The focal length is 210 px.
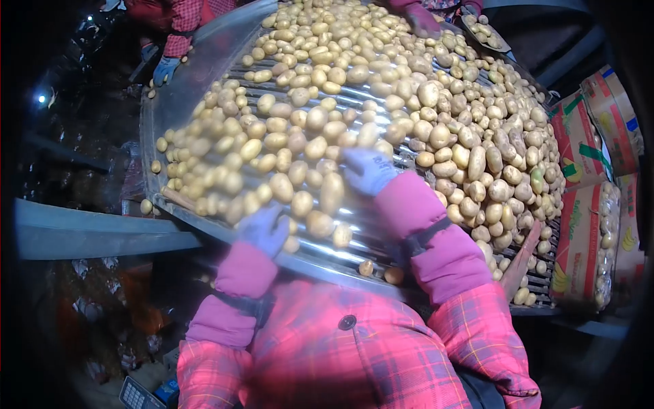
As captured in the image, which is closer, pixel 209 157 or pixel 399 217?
pixel 399 217

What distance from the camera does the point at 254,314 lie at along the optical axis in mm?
307

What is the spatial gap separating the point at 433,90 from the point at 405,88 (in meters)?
0.07

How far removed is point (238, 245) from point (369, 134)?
345 mm

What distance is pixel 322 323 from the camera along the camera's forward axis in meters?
0.20

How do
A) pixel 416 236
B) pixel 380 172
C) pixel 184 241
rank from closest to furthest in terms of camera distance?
pixel 416 236 → pixel 380 172 → pixel 184 241

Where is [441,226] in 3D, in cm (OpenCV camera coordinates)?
(15.7, 3.3, 27.9)

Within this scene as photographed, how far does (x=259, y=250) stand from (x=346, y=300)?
0.19 metres

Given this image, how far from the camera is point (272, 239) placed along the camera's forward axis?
14.50 inches

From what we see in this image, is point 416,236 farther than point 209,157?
No

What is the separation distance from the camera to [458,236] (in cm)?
25.7

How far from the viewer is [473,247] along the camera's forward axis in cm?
25.0

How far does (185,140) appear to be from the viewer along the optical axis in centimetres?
44.3

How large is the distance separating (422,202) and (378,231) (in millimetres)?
155

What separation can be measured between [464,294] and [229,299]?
1.133 feet

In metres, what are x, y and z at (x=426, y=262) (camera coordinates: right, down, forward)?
(0.130, 0.084, 0.269)

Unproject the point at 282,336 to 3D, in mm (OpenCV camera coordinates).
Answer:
(-61, 158, 207)

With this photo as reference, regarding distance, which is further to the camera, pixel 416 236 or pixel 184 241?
pixel 184 241

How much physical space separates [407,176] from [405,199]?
38mm

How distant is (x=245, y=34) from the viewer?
1.729ft

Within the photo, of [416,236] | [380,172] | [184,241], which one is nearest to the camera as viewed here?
[416,236]

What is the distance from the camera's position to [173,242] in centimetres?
37.8

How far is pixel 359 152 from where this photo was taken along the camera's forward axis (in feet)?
1.24
